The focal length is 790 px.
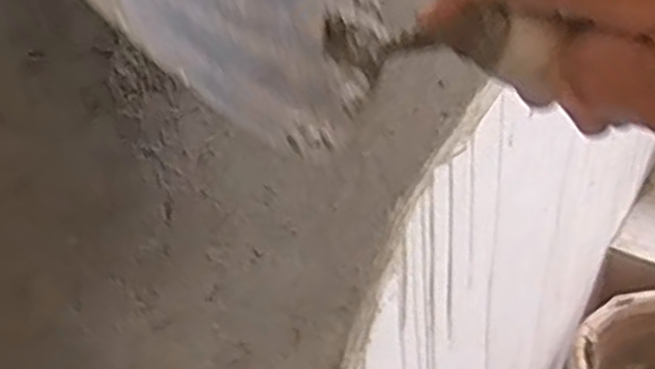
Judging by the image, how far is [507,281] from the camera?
2.408 feet

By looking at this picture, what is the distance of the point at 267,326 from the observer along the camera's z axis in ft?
1.206

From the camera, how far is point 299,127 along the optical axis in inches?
9.49

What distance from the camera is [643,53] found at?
24.3cm

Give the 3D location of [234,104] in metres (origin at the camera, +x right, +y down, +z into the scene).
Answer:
(-0.026, -0.022, 0.221)

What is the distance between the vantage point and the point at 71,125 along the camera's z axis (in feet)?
0.766

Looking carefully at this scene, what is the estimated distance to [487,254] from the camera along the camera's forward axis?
61.9 centimetres

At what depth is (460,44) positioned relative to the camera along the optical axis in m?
0.261

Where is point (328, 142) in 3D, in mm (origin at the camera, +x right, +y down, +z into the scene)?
(0, -13, 250)

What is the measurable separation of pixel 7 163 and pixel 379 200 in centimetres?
23.9

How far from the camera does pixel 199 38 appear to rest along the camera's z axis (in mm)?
214

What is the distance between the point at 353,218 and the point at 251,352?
0.089m

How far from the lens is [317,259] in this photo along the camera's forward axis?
0.387 metres

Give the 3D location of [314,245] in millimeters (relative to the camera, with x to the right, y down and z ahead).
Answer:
(-6, 29, 377)
